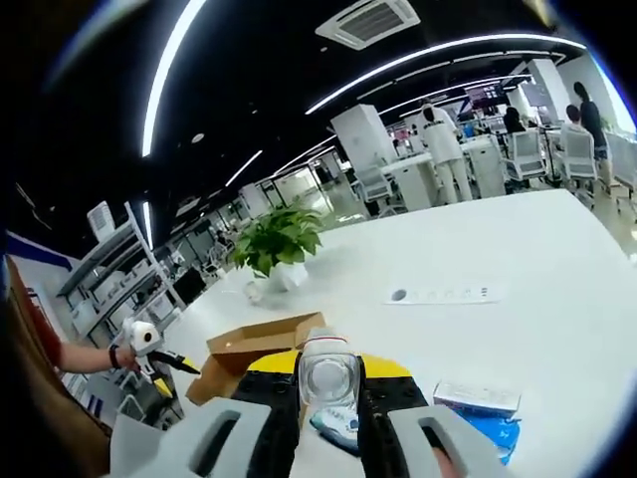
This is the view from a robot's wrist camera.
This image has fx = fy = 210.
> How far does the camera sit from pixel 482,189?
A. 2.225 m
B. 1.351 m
A. 2.225 m
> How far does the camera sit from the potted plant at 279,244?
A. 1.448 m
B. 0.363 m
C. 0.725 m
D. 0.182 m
C. 0.725 m
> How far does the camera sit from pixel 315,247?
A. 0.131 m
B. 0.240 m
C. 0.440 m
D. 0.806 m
D. 0.806 m
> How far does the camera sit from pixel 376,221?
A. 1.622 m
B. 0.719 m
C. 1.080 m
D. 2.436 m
C. 1.080 m
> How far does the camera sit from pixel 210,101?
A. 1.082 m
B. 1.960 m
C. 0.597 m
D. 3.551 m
B. 1.960 m
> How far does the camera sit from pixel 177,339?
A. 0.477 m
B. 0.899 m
B. 0.899 m
